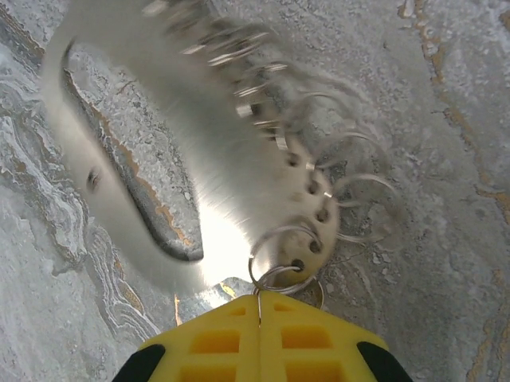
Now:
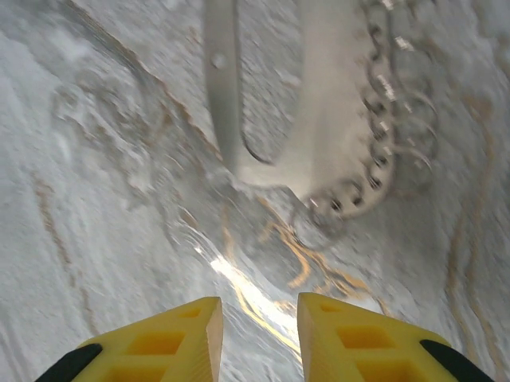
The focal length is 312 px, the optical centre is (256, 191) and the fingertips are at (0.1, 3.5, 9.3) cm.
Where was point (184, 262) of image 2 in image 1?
[123, 350]
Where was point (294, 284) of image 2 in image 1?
out of view
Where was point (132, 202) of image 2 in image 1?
[59, 265]
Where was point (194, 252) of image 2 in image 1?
[137, 340]
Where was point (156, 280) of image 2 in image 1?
[86, 367]
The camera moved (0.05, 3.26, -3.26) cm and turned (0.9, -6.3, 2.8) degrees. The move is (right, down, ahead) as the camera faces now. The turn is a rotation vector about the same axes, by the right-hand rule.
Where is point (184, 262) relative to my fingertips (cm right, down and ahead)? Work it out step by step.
Match in image 1: (123, 350)
Lens distortion: small
Corrected for the turn = (123, 350) rotated by (-0.9, 6.3, -2.8) degrees = (169, 355)
Shift in y = 355 - 262 = 93 px
Pixels from centre = 355 - 191 = 164 px
Depth = (focal length * move down - pixels from centre * move ahead) / shift = (312 * 3.26 - 164 * (-3.26)) / 93 = (1017.12 - (-534.64)) / 93 = 1551.76 / 93 = 16.7 cm
Right of the camera = (x - centre x) * depth / focal length = (184 - 256) * 16.7 / 312 = -3.9 cm
Down from the camera = (y - centre y) * depth / focal length = (262 - 191) * 16.7 / 312 = 3.8 cm
Offset = (right, down, depth) - fingertips = (-3.9, 3.8, 16.7) - (0.1, 3.5, 9.3) = (-4.0, 0.3, 7.4) cm
Would closing now pinch that exact spot? no
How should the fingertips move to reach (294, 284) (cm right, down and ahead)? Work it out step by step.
Match in image 1: out of view, so can't triangulate
Depth ~ 13.9 cm
Right of the camera = (x - centre x) * depth / focal length = (294 - 256) * 13.9 / 312 = 1.7 cm
Down from the camera = (y - centre y) * depth / focal length = (284 - 191) * 13.9 / 312 = 4.1 cm
Offset = (right, down, depth) - fingertips = (1.7, 4.1, 13.9) - (0.1, 3.5, 9.3) = (1.6, 0.6, 4.6) cm
Would closing now pinch that exact spot? no
